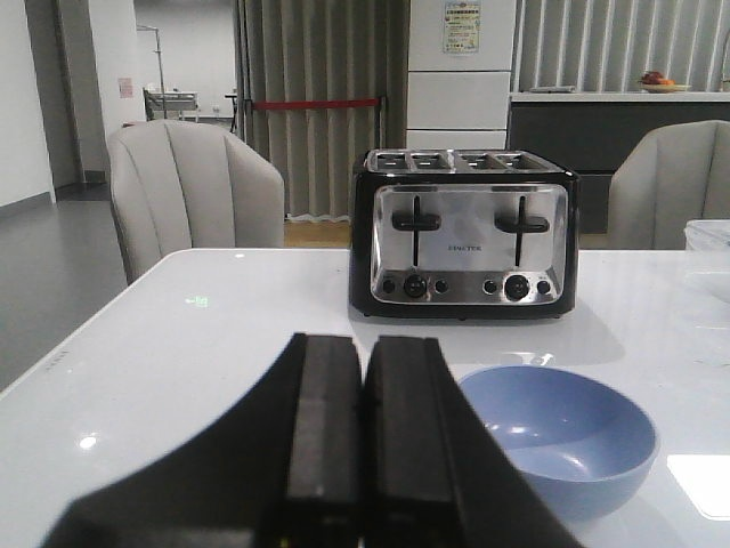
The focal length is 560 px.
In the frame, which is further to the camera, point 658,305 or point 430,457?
point 658,305

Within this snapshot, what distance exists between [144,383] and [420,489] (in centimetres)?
51.2

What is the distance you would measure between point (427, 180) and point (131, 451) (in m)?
0.384

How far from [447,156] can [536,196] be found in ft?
0.568

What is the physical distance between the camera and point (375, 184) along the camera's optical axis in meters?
0.615

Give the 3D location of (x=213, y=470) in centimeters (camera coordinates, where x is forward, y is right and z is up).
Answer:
(7.1, -1.9, -2.8)

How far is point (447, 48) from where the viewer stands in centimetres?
326.5

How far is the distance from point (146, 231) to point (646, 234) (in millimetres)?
1411

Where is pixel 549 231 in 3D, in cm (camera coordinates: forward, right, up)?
(61.9, 20.2, 1.9)

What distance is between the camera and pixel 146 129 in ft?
5.058

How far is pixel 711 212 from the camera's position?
1615 millimetres

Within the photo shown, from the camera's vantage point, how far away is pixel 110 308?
2.299ft

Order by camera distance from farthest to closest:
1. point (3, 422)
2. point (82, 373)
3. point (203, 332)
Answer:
point (203, 332) → point (82, 373) → point (3, 422)

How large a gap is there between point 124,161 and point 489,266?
1.157 m

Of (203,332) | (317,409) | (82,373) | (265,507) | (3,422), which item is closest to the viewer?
(265,507)

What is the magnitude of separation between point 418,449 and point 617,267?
858 millimetres

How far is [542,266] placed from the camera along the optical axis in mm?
633

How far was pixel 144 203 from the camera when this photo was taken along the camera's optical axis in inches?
59.03

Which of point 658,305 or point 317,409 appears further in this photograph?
point 658,305

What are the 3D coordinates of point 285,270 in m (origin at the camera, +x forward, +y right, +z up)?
(0.846, -0.121, -0.032)

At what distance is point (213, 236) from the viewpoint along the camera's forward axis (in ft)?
5.390

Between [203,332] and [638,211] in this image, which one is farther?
[638,211]

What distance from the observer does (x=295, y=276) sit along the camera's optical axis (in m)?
0.818
